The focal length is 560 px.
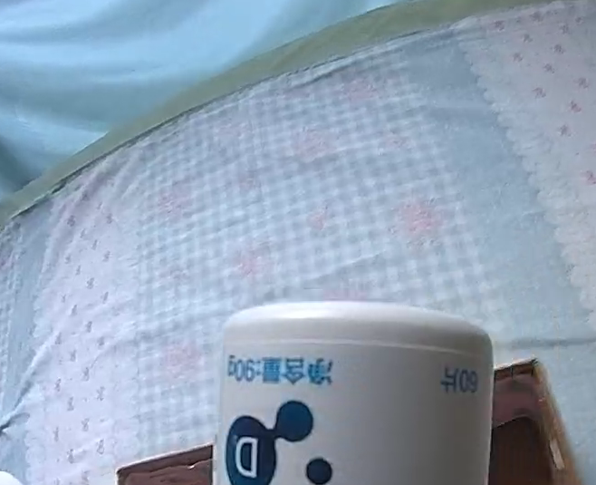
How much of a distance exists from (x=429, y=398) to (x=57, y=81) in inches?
42.26

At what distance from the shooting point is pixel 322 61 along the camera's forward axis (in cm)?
68.4

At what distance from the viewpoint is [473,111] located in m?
0.55

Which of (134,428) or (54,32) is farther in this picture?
(54,32)

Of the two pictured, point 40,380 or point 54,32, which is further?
point 54,32

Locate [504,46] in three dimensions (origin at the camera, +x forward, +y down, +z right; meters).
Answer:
(0.578, -0.235, 0.224)

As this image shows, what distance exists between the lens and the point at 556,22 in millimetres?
570

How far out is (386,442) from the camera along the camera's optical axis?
73mm

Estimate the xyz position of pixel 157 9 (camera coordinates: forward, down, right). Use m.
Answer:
(0.889, -0.417, -0.243)

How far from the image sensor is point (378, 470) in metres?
0.07

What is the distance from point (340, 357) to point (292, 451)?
1.5 centimetres

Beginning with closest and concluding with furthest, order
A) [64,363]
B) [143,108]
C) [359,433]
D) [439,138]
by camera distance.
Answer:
[359,433] → [439,138] → [64,363] → [143,108]

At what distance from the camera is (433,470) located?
2.90 inches

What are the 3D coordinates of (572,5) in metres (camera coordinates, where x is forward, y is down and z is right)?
(0.573, -0.309, 0.315)

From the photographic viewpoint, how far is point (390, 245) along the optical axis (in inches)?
19.77

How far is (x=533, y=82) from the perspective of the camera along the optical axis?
538 mm

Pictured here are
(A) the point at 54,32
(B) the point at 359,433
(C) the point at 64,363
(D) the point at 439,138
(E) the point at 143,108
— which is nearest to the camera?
(B) the point at 359,433

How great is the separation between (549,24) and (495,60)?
0.299ft

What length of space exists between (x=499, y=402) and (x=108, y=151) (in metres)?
0.64

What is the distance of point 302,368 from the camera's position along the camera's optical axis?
0.08 m

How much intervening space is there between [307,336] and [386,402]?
0.01m

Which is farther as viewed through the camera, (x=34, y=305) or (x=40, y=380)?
(x=34, y=305)

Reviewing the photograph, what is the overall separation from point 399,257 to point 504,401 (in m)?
0.18
